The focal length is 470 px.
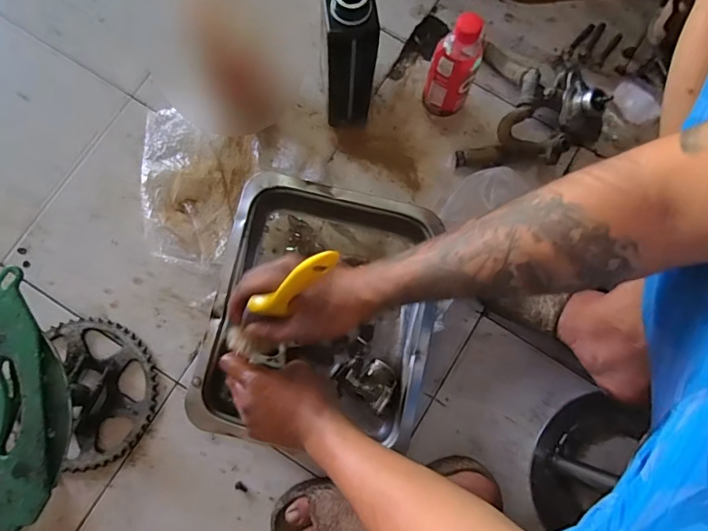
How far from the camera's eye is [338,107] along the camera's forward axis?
65.4 centimetres

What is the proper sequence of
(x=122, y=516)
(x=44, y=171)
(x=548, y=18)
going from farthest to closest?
(x=548, y=18), (x=44, y=171), (x=122, y=516)

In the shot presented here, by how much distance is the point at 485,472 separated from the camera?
0.58 m

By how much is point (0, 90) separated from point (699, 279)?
90.4 centimetres

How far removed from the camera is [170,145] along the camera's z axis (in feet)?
2.20

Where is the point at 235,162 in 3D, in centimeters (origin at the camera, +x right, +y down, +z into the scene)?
(-16.9, -14.6, 66.2)

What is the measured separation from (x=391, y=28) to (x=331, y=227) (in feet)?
1.09

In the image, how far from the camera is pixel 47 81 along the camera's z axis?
2.298 ft

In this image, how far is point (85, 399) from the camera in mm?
597

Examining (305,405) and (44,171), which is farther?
(44,171)

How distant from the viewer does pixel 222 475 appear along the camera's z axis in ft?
1.96

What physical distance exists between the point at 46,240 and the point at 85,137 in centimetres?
16.2

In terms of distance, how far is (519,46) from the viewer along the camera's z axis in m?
0.74

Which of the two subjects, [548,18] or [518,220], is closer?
[518,220]

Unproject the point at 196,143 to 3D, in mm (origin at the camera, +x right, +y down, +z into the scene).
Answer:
(-226, -173, 664)

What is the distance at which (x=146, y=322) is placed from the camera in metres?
0.63

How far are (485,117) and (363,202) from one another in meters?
0.25

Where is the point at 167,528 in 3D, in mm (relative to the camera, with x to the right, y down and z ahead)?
(-235, 332, 578)

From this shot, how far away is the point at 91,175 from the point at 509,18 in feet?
2.23

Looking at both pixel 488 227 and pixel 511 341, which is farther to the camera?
pixel 511 341

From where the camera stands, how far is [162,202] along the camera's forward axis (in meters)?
0.65

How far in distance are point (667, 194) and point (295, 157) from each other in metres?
0.48

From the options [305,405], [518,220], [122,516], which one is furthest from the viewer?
[122,516]
